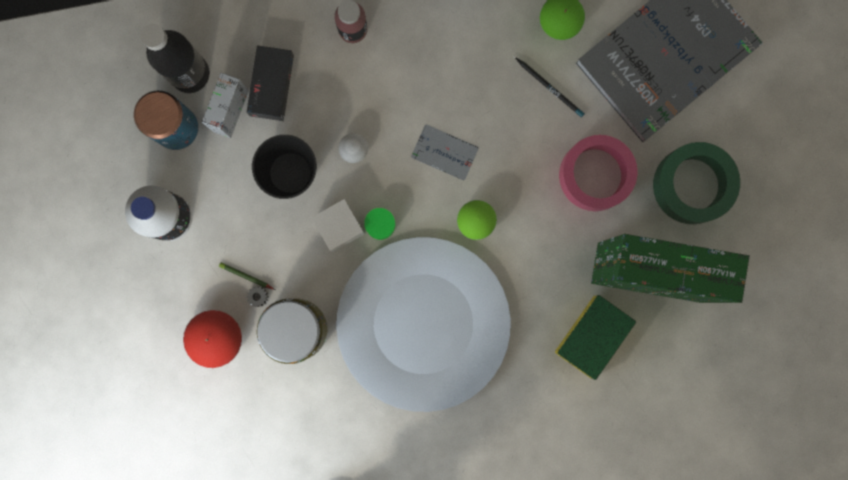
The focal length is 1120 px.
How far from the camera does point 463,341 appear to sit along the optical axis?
1619mm

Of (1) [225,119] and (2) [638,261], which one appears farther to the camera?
(1) [225,119]

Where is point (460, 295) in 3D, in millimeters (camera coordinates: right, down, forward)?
(53, 80, 1622)

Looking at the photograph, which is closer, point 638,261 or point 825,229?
point 638,261

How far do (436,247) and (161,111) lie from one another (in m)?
0.427

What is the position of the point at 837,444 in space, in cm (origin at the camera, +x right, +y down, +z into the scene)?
(59.6, 29.5, 161.9)

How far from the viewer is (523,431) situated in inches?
63.63

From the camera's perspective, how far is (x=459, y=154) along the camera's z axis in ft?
5.371

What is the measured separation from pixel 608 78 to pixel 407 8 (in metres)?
0.311

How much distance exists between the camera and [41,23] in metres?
1.644

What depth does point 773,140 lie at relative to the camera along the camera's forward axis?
1643 millimetres

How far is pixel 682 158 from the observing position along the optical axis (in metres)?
1.592

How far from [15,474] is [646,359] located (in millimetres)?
920

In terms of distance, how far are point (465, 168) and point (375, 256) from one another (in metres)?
0.184

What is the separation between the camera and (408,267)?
1.620m

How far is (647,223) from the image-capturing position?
5.362 feet
